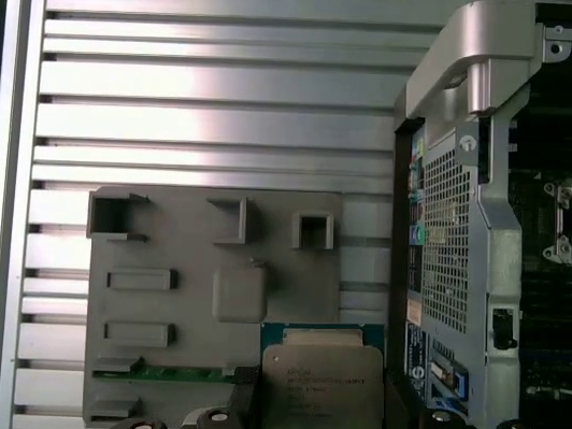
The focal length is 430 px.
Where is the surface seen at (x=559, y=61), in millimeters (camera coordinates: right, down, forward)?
(143, -80, 218)

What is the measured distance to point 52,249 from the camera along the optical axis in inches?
15.18

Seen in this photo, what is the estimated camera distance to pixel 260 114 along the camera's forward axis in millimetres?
390

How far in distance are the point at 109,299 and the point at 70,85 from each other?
7.84 inches

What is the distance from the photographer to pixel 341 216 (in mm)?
379

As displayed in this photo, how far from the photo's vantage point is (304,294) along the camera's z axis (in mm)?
371

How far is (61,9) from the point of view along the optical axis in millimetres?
400

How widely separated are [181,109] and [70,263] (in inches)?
6.74

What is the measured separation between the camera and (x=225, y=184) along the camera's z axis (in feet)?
1.266

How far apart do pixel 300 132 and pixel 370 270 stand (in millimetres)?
139

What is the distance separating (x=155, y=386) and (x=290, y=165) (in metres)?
0.226

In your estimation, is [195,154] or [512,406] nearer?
[512,406]

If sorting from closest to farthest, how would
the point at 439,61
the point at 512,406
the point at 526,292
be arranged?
the point at 512,406 < the point at 439,61 < the point at 526,292

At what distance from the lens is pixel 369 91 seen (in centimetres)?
38.9

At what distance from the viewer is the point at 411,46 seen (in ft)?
1.282

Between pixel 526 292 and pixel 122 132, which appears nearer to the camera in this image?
pixel 526 292

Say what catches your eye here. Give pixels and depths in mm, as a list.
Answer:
- grey plastic tray [168, 245]: 376 mm
- cpu [322, 401]: 148 mm

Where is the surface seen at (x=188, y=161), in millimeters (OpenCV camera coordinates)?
(-88, -48, 388)
